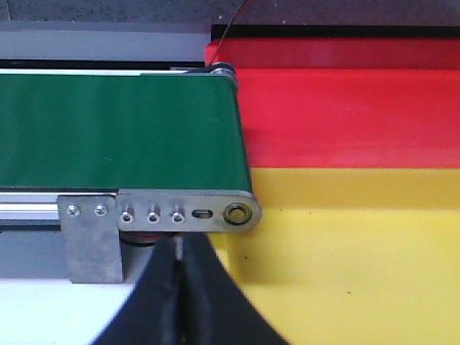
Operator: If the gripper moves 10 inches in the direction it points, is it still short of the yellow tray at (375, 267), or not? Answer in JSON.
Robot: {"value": false}
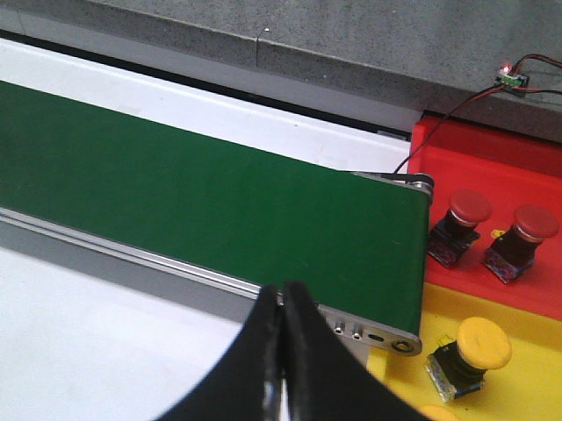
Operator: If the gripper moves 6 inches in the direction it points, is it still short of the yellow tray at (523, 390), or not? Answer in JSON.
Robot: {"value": true}
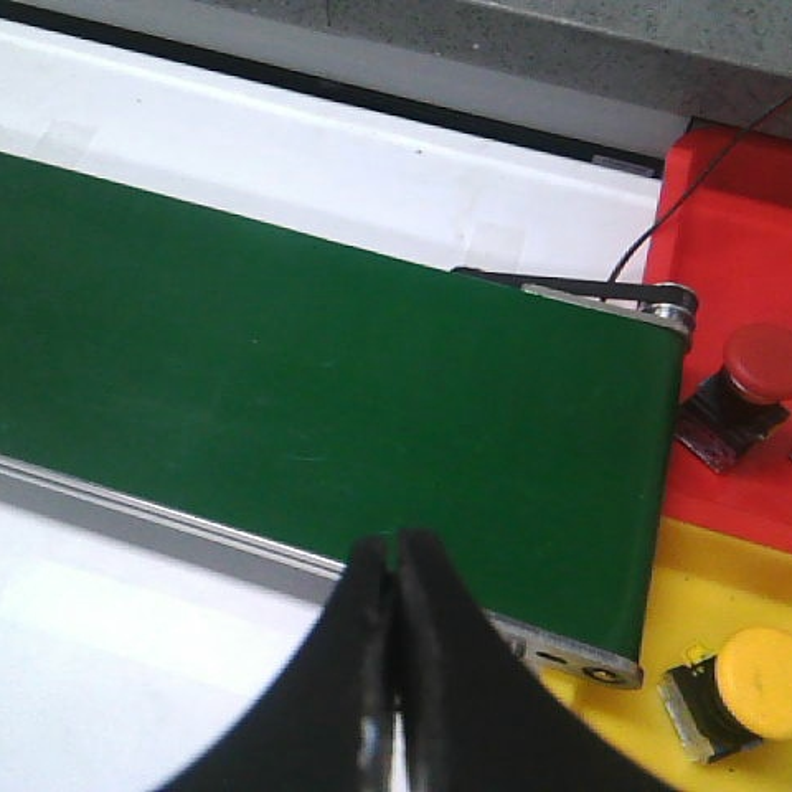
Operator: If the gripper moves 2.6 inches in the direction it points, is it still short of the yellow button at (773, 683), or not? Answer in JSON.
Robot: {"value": true}
